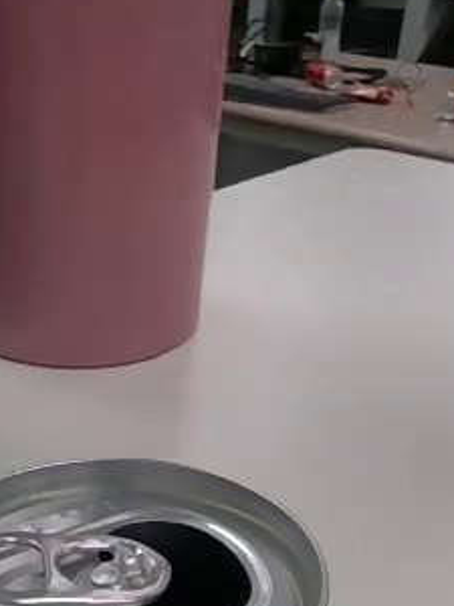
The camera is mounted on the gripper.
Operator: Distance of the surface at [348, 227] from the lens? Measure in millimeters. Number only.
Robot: 682
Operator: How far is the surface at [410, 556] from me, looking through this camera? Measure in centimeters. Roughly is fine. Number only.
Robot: 30
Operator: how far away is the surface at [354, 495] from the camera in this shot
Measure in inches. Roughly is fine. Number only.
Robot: 13
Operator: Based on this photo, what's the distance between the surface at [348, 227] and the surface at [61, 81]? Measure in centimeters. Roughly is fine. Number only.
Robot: 37
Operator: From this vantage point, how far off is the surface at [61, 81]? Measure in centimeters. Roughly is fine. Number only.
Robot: 36
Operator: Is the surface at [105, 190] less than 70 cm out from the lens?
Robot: Yes
